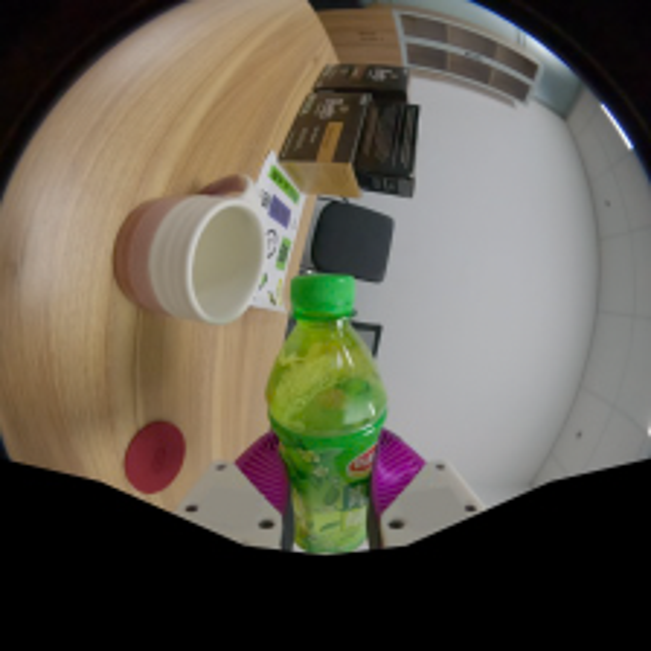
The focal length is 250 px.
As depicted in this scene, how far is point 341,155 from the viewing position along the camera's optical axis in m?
0.242

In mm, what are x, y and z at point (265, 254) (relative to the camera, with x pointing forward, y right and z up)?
(161, -41, 46)

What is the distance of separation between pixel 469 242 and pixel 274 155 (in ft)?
4.453

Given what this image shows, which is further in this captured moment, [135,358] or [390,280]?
[390,280]

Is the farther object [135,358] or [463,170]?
[463,170]

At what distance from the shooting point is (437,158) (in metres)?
1.252

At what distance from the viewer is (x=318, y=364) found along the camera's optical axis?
93 mm

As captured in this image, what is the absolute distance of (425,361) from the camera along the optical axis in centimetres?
135.2

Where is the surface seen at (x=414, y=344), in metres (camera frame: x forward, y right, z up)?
(1.365, 0.487, -0.114)

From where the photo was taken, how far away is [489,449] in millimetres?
1257

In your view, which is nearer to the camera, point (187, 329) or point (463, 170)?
point (187, 329)

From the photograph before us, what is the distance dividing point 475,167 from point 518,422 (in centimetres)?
169.5

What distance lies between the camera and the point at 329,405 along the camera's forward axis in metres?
0.088

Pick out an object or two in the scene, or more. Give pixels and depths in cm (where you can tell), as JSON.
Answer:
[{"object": "green plastic bottle", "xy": [324, 408], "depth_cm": 8.8}, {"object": "round wooden table", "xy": [117, 146]}, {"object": "red disc", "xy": [155, 451], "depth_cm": 17.3}, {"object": "white cup", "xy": [204, 257], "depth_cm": 16.5}, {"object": "black box", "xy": [350, 239], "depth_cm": 118.3}]

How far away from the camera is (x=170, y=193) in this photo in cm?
14.3

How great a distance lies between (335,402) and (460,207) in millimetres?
1575

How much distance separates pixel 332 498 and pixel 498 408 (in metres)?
1.618

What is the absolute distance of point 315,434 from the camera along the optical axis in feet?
0.286
